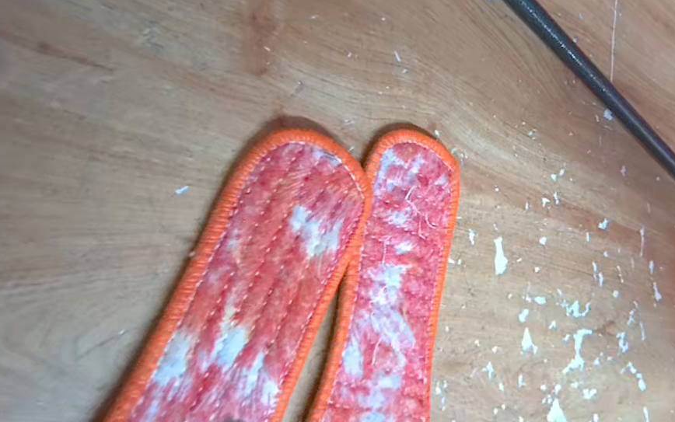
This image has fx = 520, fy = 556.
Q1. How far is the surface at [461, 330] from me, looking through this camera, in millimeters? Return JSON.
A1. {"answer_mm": 282}

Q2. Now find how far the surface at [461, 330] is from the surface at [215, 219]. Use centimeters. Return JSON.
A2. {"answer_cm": 13.8}

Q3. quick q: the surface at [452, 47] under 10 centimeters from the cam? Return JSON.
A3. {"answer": false}

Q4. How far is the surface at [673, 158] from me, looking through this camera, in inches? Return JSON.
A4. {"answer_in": 13.7}

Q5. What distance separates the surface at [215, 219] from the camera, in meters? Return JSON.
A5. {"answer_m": 0.222}

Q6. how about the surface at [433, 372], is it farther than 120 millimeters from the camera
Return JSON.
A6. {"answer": true}

